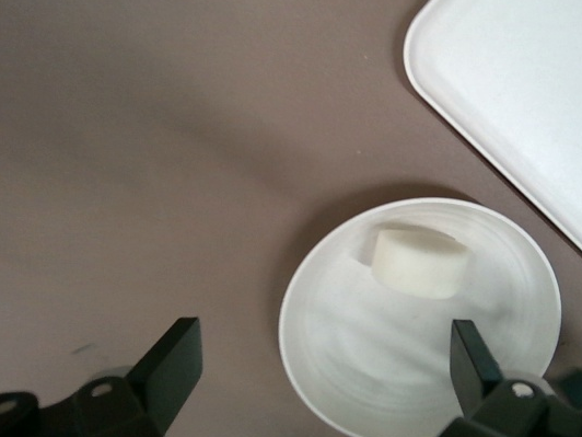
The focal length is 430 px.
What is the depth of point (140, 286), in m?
0.300
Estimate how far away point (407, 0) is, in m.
0.261
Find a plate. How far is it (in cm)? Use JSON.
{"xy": [364, 346], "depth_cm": 32.0}
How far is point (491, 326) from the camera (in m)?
0.320
